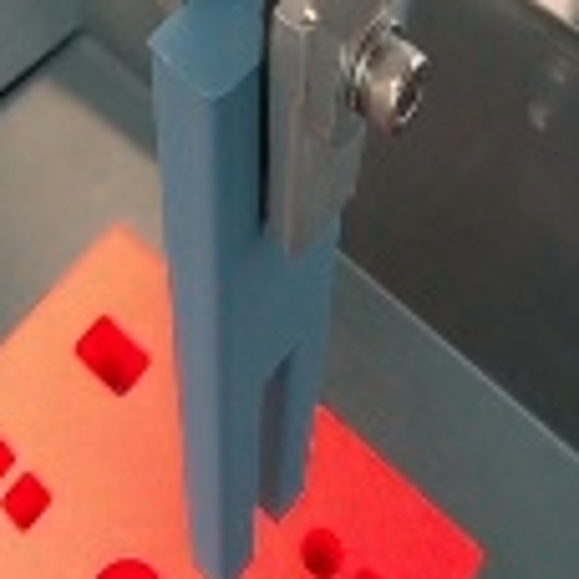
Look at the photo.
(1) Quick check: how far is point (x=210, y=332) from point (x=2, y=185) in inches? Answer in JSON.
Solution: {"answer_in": 16}
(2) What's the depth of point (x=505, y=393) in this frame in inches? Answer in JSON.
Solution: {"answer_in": 18}
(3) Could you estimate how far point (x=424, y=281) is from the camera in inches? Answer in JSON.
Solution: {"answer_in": 19}
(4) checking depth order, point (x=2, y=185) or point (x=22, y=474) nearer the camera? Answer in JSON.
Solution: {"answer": "point (x=22, y=474)"}
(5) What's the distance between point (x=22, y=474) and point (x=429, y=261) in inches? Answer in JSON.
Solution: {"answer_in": 10}
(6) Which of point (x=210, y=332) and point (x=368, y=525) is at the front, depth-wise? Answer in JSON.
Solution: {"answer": "point (x=210, y=332)"}
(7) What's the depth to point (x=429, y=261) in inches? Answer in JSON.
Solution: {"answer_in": 18}
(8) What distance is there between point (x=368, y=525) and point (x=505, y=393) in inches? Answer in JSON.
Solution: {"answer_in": 5}
